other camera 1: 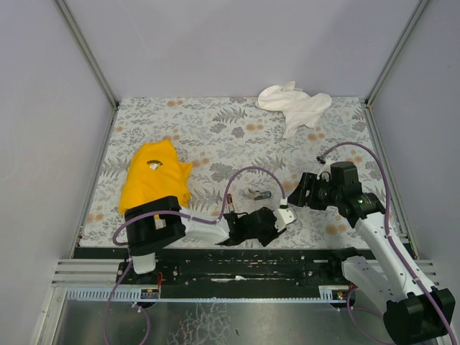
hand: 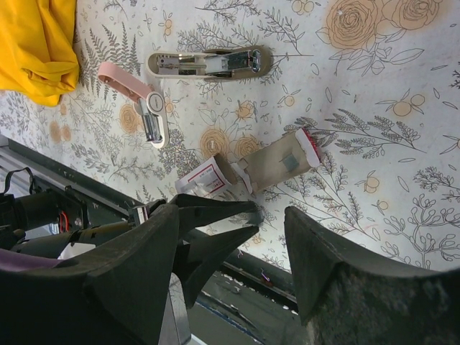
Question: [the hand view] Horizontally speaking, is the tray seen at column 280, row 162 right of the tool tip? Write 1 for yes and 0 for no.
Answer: 1

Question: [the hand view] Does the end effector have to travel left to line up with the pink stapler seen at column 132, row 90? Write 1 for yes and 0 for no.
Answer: 1

